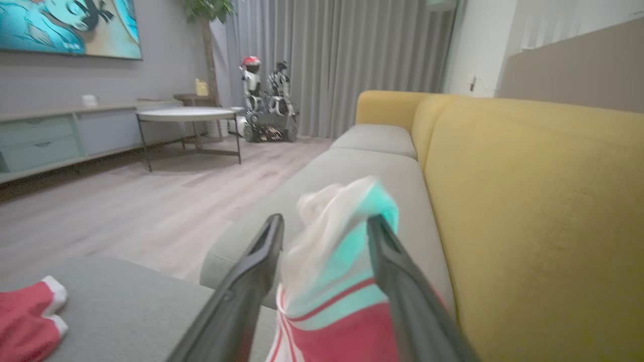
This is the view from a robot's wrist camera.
- I'd like the distance from the camera to the surface at (225, 148).
- about 284 cm
- Checking: how far is the surface at (55, 327) from my camera right now?
- about 30 cm
- What distance is there between the surface at (191, 64) and the surface at (55, 327)?
- about 350 cm
- How far away from the viewer does the surface at (415, 202) sit?
- about 81 cm
- Could you figure out which of the surface at (69, 70) and the surface at (191, 64) is farther away?
- the surface at (191, 64)
- am i right that the surface at (329, 39) is further from camera than the surface at (219, 171)
Yes or no?
- yes
